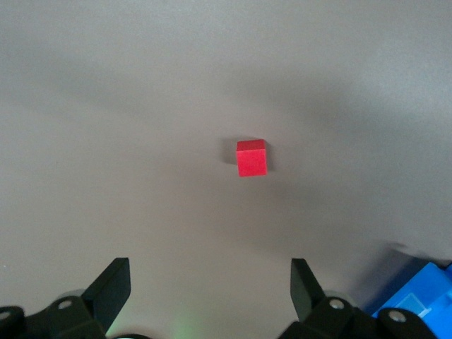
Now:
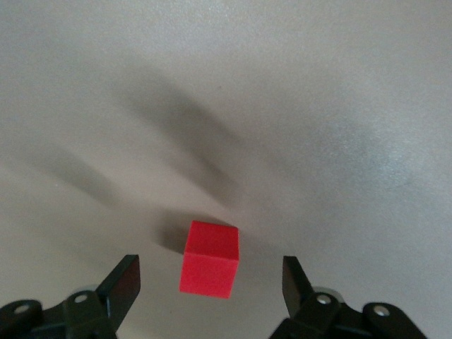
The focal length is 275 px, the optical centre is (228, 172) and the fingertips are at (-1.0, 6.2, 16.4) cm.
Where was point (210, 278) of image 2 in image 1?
[253, 164]
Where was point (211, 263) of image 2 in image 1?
[251, 155]
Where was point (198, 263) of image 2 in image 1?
[244, 157]
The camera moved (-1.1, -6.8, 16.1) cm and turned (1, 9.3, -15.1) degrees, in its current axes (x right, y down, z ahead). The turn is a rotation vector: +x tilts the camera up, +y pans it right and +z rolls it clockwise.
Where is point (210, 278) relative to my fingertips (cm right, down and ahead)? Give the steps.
Same point in image 1: (253, 164)
Lens distortion: small
With the camera's turn undone = (253, 164) rotated by (-1, -9.3, 15.1) degrees = (209, 170)
Parallax in y = 170 - 278 = -108 px
Pixels from centre = 170 - 172 = -2 px
Depth = (focal length * move down - pixels from centre * move ahead) / parallax = (275 * (-6.8) - (-2) * 16.1) / (-108) = (-1870 - (-32.2)) / (-108) = -1837.8 / (-108) = 17.0 cm
Right of the camera = (x - centre x) * depth / focal length = (210 - 228) * 17.0 / 275 = -1.1 cm
Down from the camera = (y - centre y) * depth / focal length = (278 - 172) * 17.0 / 275 = 6.6 cm
Offset = (right, down, depth) - fingertips = (-1.1, 6.6, 17.0) - (-1.0, 6.2, 16.4) = (-0.1, 0.4, 0.6) cm
If I closed now, would that point be between the fingertips? maybe
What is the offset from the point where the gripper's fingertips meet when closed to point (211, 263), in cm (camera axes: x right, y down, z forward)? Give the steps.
Same point in image 1: (251, 155)
Lens distortion: small
With the camera's turn undone = (251, 155) rotated by (-1, -9.3, 15.1) degrees = (210, 161)
Parallax in y = 161 - 263 = -102 px
Pixels from centre = 161 - 172 = -11 px
Depth = (focal length * move down - pixels from centre * move ahead) / parallax = (275 * (-6.8) - (-11) * 16.1) / (-102) = (-1870 - (-177.1)) / (-102) = -1692.9 / (-102) = 16.6 cm
Right of the camera = (x - centre x) * depth / focal length = (211 - 228) * 16.6 / 275 = -1.0 cm
Down from the camera = (y - centre y) * depth / focal length = (263 - 172) * 16.6 / 275 = 5.5 cm
Offset = (right, down, depth) - fingertips = (-1.0, 5.5, 16.6) - (-1.0, 6.2, 16.4) = (0.0, -0.7, 0.2) cm
If I closed now, would that point be between the fingertips? yes
